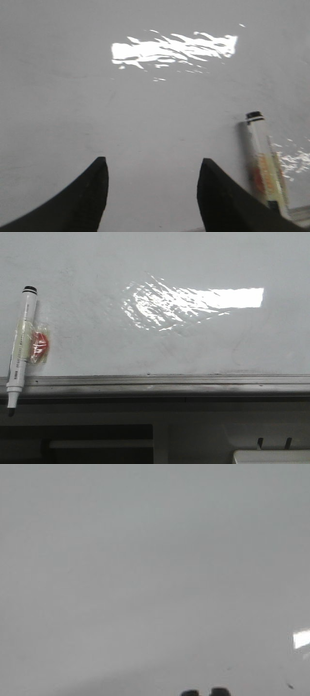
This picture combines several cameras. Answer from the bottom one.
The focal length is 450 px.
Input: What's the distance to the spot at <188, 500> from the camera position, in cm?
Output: The spot at <188, 500> appears at a camera distance of 19.9 centimetres.
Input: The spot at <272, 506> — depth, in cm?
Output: The spot at <272, 506> sits 19.0 centimetres from the camera.
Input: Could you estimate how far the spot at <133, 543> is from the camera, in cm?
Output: The spot at <133, 543> is at a depth of 20.4 centimetres.
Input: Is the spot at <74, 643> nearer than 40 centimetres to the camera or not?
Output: yes
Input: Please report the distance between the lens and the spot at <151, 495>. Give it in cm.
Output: From where the picture was taken, the spot at <151, 495> is about 20.3 centimetres away.
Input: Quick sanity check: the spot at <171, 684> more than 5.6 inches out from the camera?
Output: yes
